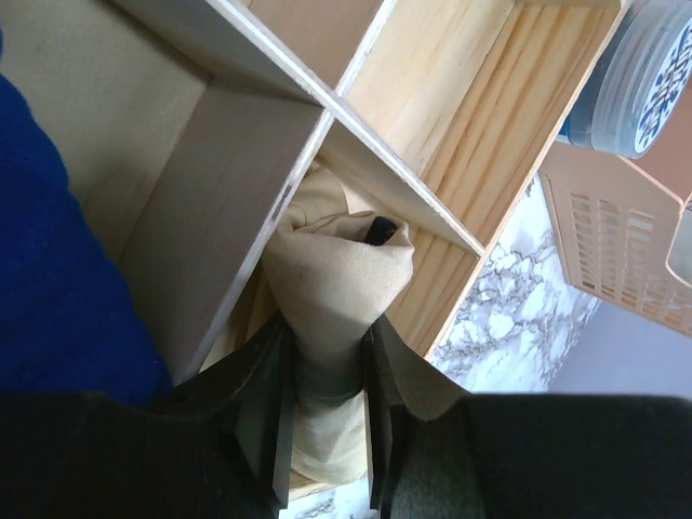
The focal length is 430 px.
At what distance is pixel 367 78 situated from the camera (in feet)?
0.49

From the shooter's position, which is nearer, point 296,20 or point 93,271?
point 93,271

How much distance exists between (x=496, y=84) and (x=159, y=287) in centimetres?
16.5

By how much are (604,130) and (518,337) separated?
0.32 m

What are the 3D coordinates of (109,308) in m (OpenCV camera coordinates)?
(-0.043, 0.008, 0.076)

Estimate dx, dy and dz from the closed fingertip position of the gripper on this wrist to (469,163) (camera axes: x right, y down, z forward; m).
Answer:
(0.060, -0.063, 0.037)

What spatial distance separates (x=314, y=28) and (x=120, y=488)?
0.09m

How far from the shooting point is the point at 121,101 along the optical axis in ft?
0.32

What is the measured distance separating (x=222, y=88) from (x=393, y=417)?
0.09m

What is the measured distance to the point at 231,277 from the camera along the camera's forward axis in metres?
0.09

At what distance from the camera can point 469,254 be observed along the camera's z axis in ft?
0.57

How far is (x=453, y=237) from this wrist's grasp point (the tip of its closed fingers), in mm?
57

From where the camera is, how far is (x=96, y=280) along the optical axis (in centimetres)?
7.4

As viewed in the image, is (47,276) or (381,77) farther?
(381,77)

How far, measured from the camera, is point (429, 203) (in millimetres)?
128

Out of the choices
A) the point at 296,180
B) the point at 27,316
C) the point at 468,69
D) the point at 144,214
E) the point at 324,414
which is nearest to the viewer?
the point at 27,316

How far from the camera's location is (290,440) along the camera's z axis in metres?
0.13

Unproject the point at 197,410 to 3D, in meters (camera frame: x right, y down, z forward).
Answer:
(-0.023, 0.022, 0.063)

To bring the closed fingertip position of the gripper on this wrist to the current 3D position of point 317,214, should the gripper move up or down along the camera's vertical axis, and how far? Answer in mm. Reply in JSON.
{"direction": "up", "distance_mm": 34}

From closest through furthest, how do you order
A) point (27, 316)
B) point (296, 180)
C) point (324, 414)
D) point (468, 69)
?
point (27, 316) < point (296, 180) < point (324, 414) < point (468, 69)

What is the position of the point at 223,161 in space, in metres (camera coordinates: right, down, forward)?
(-0.029, -0.024, 0.098)

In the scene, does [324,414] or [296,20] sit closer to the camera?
[296,20]

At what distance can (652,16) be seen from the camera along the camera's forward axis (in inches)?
6.54

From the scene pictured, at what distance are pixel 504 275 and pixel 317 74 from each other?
290mm

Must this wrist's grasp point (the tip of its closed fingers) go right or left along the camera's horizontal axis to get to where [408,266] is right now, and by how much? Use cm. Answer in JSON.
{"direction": "right", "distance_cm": 2.3}

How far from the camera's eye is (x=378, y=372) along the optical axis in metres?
0.09

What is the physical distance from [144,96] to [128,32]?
0.01 m
